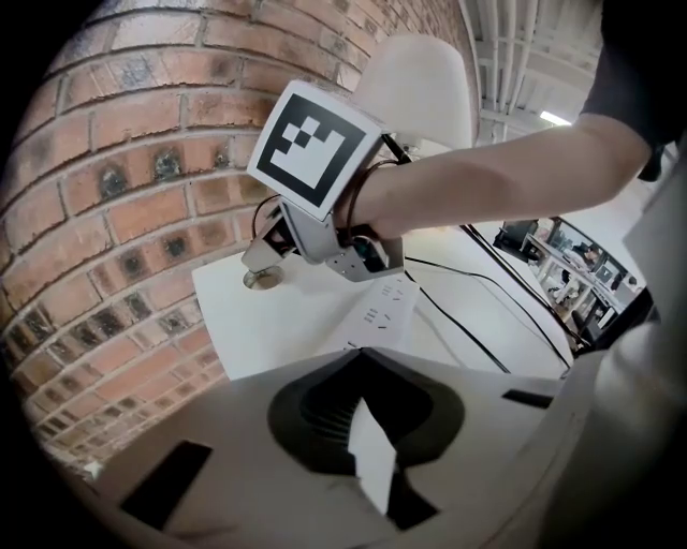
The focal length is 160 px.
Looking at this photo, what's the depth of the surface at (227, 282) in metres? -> Approx. 0.186 m
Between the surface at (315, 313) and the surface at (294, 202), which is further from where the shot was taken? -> The surface at (315, 313)
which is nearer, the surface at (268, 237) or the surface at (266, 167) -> The surface at (266, 167)
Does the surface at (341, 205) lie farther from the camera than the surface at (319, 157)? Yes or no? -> Yes
